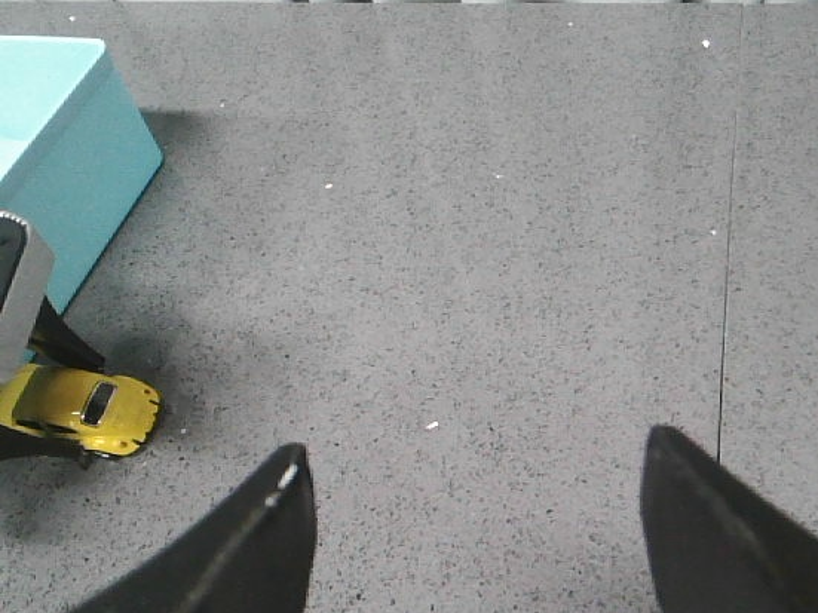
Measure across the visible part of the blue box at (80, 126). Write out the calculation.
Actual size ≈ 16.5 cm
Edge pixels: (80, 39), (80, 284)
Apparent size = 284 - 39 = 245 px
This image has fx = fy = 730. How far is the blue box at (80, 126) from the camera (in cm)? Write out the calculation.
Distance = focal length · actual size / apparent size = 730 · 16.5 / 245 = 49.2 cm
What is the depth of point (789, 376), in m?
0.394
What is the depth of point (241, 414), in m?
0.431
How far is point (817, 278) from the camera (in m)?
0.427
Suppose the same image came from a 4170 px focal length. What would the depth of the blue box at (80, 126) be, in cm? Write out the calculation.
Distance = focal length · actual size / apparent size = 4170 · 16.5 / 245 = 280.8 cm
